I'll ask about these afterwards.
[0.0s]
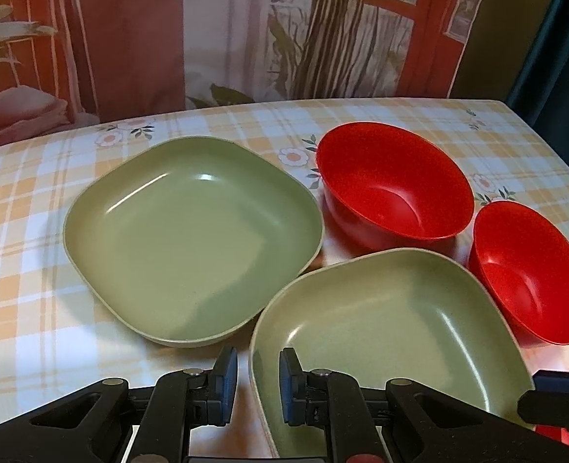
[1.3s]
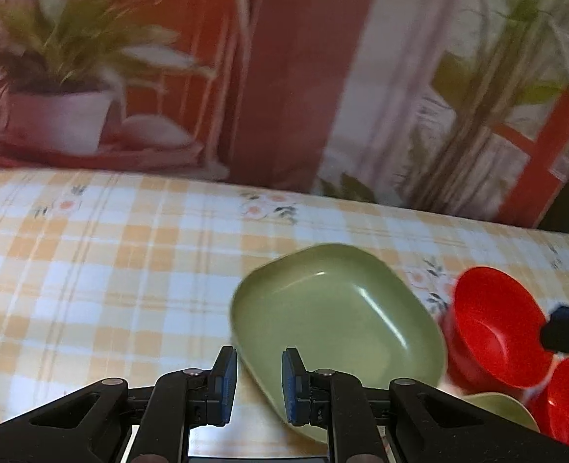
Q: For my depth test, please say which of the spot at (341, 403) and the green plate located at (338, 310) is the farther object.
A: The green plate located at (338, 310)
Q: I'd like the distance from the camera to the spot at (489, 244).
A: 0.412 metres
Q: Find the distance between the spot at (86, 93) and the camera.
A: 0.356 metres
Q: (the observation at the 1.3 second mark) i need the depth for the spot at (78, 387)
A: 0.198 metres
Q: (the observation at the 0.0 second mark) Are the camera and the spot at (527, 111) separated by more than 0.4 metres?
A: Yes
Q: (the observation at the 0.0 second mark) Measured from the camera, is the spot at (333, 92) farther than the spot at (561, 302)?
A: Yes
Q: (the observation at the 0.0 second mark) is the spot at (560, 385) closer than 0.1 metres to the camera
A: No
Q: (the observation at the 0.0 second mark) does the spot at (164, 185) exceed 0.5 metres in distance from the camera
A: No
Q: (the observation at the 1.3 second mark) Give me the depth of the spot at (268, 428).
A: 0.212 metres
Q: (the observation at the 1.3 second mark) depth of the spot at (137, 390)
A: 0.091 metres
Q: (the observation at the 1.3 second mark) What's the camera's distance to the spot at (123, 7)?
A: 0.294 metres
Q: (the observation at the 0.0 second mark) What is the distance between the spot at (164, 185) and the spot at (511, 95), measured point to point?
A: 0.712 metres
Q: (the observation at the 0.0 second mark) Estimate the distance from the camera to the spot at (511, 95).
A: 0.618 metres
